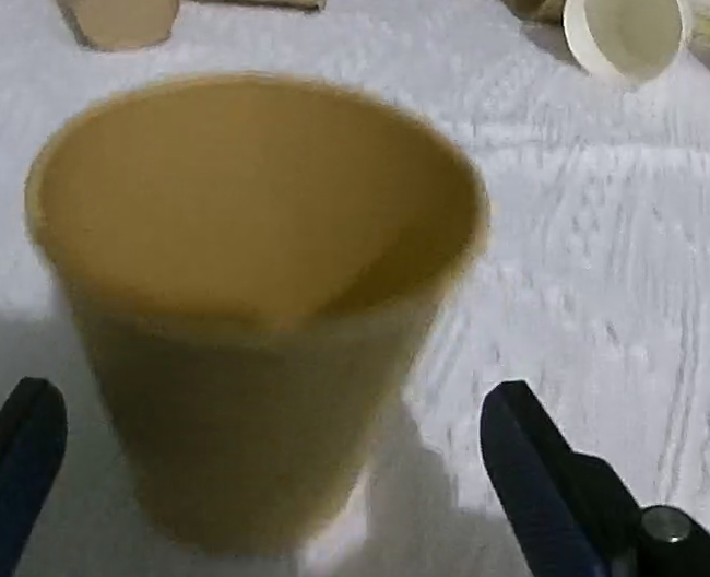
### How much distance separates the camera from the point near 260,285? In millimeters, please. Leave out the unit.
148

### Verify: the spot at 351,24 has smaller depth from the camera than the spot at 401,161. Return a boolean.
False

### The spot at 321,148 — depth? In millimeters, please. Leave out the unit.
134

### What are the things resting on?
A white, wrinkled, cloth-like surface

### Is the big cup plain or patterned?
Plain, with no markings

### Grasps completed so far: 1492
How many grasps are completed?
So far, 1492 grasps have been completed.

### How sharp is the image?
Somewhat blurry and grainy

